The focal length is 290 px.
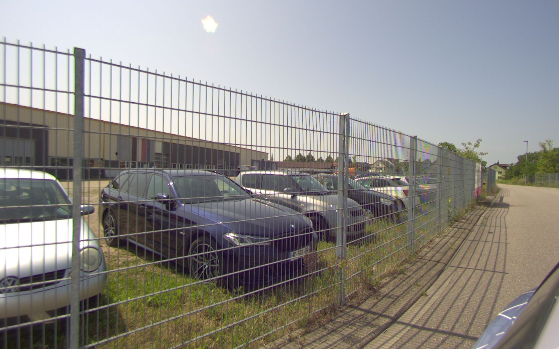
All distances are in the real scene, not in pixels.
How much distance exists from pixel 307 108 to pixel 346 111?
1.85ft

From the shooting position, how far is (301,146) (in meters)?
2.79

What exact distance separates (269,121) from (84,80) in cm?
139

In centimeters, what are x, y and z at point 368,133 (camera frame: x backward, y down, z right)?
(-366, -46, 118)

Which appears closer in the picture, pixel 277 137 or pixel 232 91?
pixel 232 91

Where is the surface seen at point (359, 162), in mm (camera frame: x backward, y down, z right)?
(-3494, -105, 1010)

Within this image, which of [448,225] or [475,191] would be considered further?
[475,191]

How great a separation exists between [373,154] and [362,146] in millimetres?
446

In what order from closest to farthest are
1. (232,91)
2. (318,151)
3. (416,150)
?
(232,91) → (318,151) → (416,150)

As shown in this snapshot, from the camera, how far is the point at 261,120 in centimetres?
248

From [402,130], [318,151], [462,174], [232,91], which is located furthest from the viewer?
[462,174]

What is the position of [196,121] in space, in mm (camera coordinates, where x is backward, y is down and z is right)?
(-2068, -345, -570)

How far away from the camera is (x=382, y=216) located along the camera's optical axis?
7927mm

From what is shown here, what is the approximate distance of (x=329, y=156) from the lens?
3.04 metres

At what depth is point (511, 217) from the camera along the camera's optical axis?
32.3 feet

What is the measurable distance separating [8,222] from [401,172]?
4.85 m

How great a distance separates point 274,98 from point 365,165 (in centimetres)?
162

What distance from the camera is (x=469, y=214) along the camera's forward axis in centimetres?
994

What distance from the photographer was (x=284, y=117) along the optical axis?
106 inches

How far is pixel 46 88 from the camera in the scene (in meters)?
1.54

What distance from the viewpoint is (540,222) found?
8.96 meters

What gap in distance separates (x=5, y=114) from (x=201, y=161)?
37.8 meters

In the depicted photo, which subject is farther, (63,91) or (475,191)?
(475,191)
